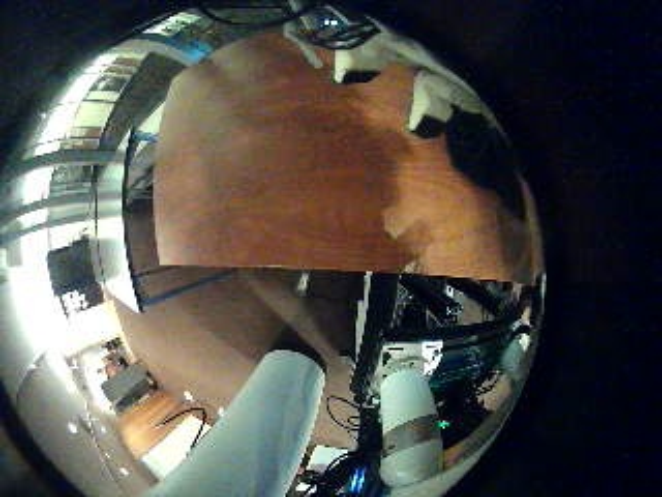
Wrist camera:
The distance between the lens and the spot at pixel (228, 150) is 7.5 inches.
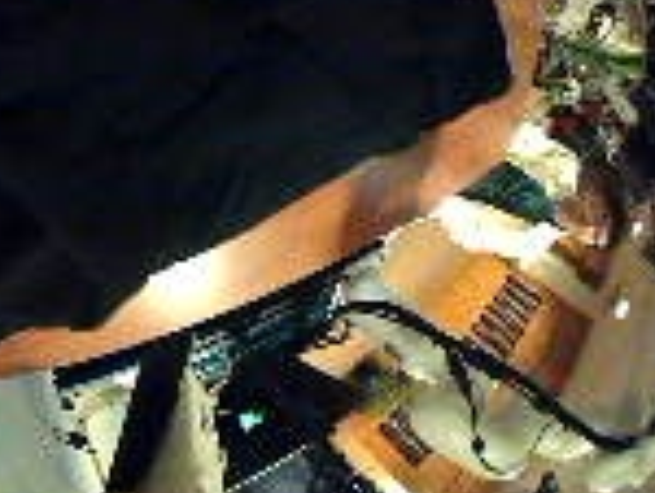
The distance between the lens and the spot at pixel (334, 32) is 7.4 inches.
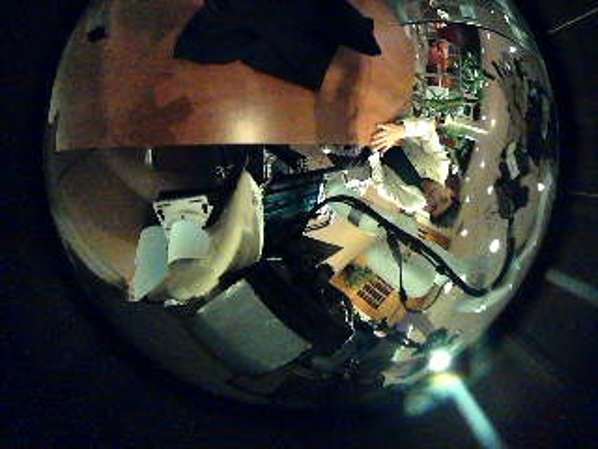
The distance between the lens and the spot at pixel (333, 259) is 103.1 inches.
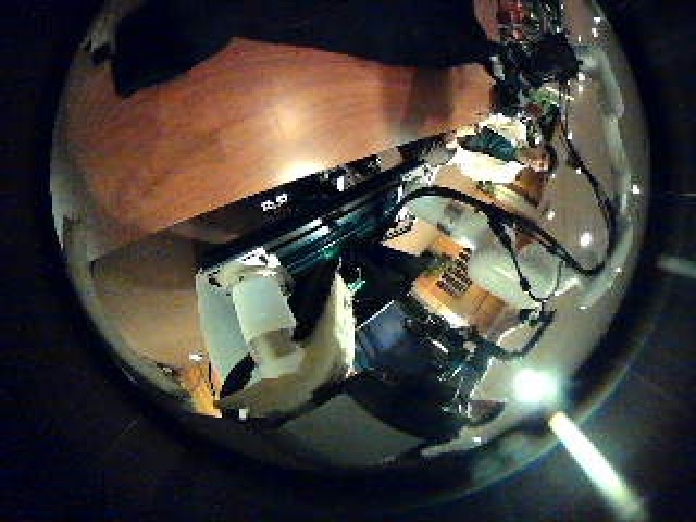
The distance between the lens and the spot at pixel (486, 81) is 17.1 inches.
